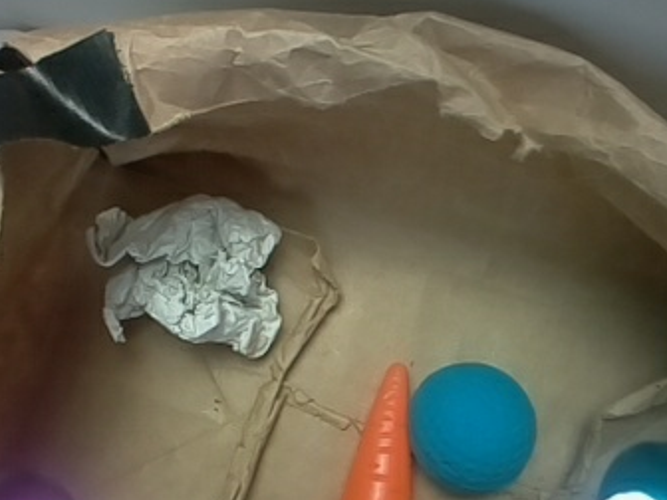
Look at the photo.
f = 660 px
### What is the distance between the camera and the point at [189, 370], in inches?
9.0 inches

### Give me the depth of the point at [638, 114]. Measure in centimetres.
13.8 centimetres

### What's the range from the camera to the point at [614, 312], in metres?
0.231 metres

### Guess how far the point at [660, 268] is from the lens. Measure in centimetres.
22.0 centimetres

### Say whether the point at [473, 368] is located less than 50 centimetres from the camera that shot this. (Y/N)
Y

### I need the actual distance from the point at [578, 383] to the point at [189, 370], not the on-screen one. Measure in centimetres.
13.6 centimetres

